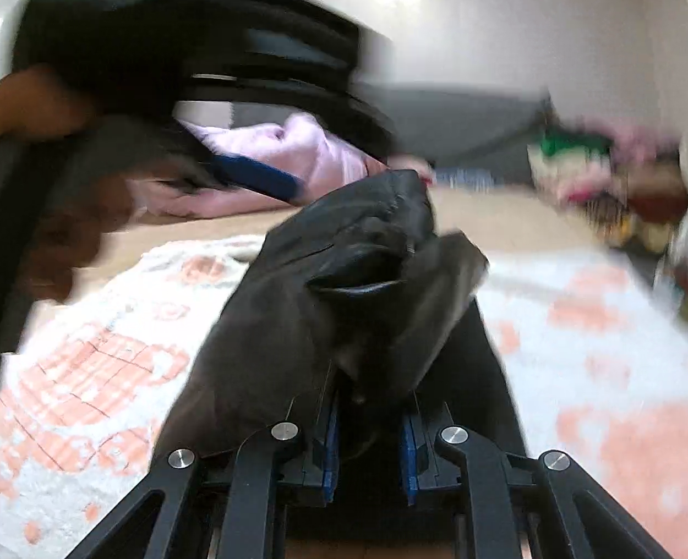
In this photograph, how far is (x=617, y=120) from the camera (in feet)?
3.854

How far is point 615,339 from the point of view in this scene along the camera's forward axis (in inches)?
13.22

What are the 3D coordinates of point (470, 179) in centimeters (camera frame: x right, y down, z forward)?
(70.3, -56.8, 173.9)

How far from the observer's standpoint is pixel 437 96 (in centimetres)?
180.0

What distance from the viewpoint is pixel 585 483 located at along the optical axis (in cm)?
4.7

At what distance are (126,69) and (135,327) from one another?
0.444 metres

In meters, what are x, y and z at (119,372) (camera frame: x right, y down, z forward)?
(-0.274, 0.110, 0.331)

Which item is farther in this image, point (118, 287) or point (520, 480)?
point (118, 287)

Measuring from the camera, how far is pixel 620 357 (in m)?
0.303

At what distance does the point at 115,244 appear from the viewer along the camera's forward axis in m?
0.887

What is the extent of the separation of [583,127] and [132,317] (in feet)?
6.258

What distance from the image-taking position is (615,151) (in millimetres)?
1155

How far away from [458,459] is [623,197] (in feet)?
5.618

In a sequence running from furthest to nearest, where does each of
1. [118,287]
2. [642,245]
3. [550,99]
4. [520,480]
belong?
[550,99] > [642,245] > [118,287] > [520,480]

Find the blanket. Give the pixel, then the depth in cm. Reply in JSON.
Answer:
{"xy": [619, 363], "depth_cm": 29.3}

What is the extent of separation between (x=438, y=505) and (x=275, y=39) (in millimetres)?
146

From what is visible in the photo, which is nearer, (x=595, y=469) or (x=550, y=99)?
(x=595, y=469)

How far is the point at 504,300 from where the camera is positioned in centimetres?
46.5
